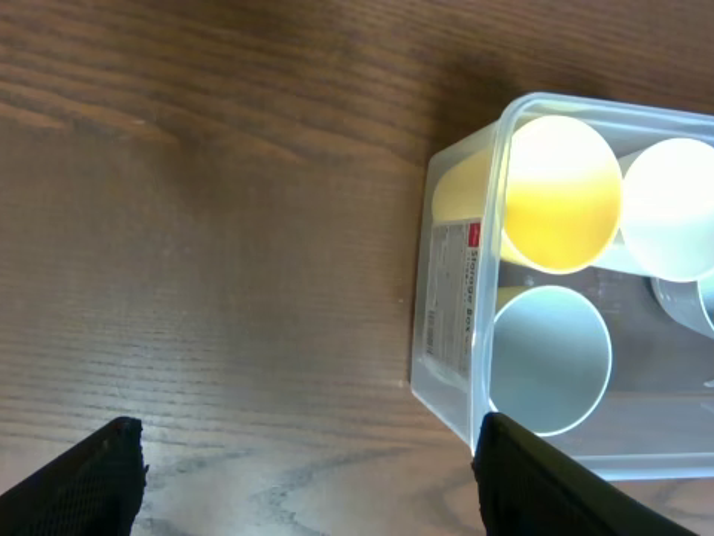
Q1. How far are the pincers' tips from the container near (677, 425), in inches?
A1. 14.7 in

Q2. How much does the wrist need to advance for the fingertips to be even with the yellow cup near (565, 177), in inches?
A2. 7.1 in

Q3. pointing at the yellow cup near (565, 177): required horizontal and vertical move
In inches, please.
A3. Right: 5.4 in, then up: 0.3 in

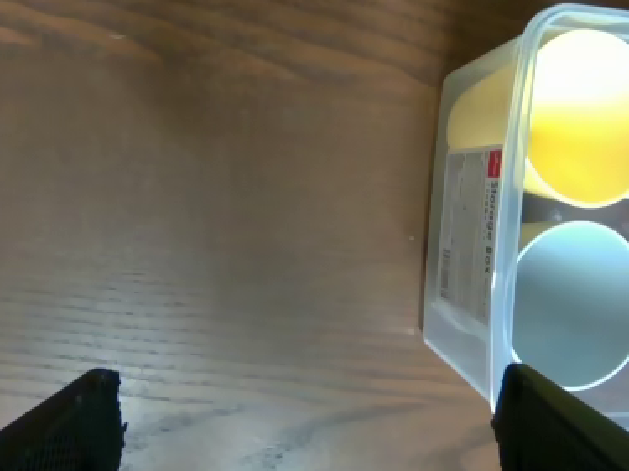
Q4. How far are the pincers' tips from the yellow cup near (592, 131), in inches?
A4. 8.8 in

